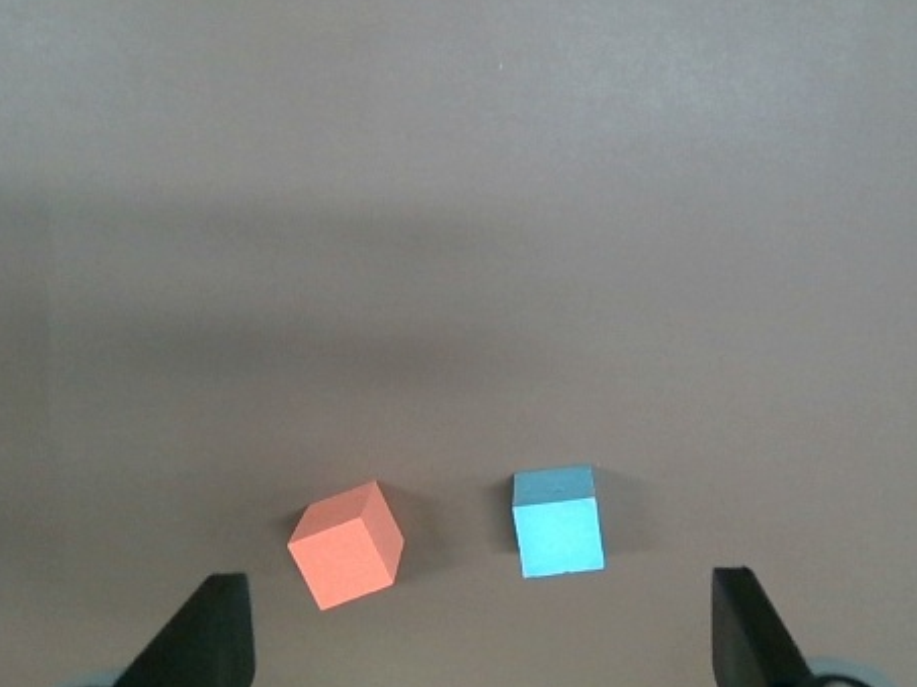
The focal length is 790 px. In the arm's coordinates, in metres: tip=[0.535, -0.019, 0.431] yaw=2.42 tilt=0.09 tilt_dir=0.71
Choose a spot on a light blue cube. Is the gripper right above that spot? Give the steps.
Light blue cube: at (555, 499)
Going straight down, the gripper lands at: (521, 259)
Error right in the picture ≈ 0.024 m
Error up in the picture ≈ -0.172 m
Picture right, in the arm's axes = (cos(yaw), sin(yaw)) = (cos(2.42), sin(2.42)) = (-0.751, 0.661)
Picture up, in the arm's axes = (-sin(yaw), cos(yaw)) = (-0.661, -0.751)
Move = error right × picture right + error up × picture up = 0.024 × (-0.751, 0.661) + (-0.172) × (-0.661, -0.751) = (0.096, 0.145) m
Target = tip + move = (0.535, -0.019) + (0.096, 0.145) = (0.631, 0.126) m
Distance to move = √(0.096² + 0.145²) = 0.174 m
Lined up (within 0.02 m)? 0.174 ≥ 0.02, so no
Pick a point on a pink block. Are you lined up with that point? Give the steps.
Pink block: at (349, 544)
Going straight down, the gripper lands at: (521, 259)
Error right in the picture ≈ -0.128 m
Error up in the picture ≈ -0.198 m
Picture right, in the arm's axes = (cos(yaw), sin(yaw)) = (cos(2.42), sin(2.42)) = (-0.751, 0.661)
Picture up, in the arm's axes = (-sin(yaw), cos(yaw)) = (-0.661, -0.751)
Move = error right × picture right + error up × picture up = -0.128 × (-0.751, 0.661) + (-0.198) × (-0.661, -0.751) = (0.227, 0.064) m
Target = tip + move = (0.535, -0.019) + (0.227, 0.064) = (0.762, 0.045) m
Distance to move = √(0.227² + 0.064²) = 0.236 m
Lined up (within 0.02 m)? 0.236 ≥ 0.02, so no
